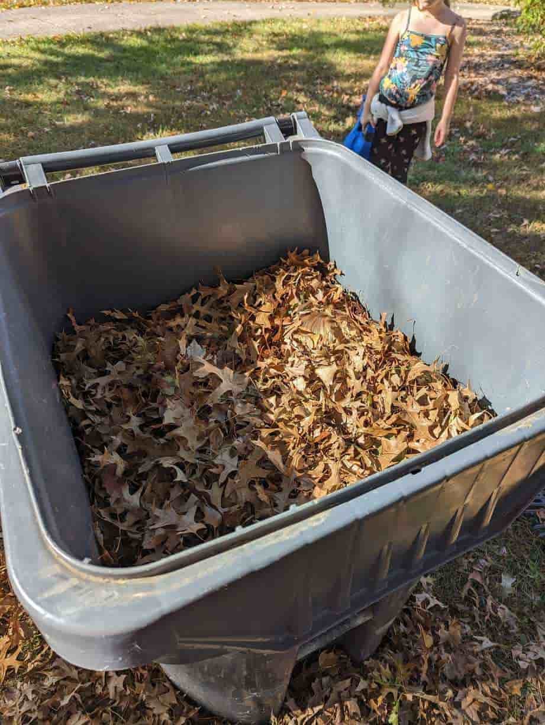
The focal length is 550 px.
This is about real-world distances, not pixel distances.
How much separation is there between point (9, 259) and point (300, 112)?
152 centimetres

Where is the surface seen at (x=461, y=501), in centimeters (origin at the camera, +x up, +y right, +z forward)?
(-34, 46, 133)

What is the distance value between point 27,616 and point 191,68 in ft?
25.1

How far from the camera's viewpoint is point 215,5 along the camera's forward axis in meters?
11.3

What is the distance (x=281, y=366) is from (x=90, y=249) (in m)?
1.02

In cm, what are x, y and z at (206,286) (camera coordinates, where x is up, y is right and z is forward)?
(40, -35, 287)

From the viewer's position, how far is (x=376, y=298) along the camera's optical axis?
2639 mm

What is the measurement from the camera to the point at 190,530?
188 centimetres

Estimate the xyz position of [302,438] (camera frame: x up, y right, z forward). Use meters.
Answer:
(-0.32, 0.13, 2.29)

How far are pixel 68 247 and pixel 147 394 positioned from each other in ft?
2.39

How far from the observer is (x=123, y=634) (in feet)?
2.98

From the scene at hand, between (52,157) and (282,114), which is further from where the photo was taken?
(282,114)

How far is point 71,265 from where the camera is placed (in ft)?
7.95

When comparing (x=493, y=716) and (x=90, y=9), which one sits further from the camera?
(x=90, y=9)

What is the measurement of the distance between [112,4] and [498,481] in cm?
1252

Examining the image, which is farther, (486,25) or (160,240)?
(486,25)

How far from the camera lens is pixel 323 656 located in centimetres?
211

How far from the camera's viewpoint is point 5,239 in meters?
2.02

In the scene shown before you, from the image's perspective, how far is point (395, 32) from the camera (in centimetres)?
324

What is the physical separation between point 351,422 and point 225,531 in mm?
715

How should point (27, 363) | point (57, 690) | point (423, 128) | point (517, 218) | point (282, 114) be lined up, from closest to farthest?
1. point (27, 363)
2. point (57, 690)
3. point (423, 128)
4. point (517, 218)
5. point (282, 114)

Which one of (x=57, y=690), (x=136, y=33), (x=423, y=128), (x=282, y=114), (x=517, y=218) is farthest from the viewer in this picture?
(x=136, y=33)

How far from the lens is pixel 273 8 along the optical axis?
11602mm
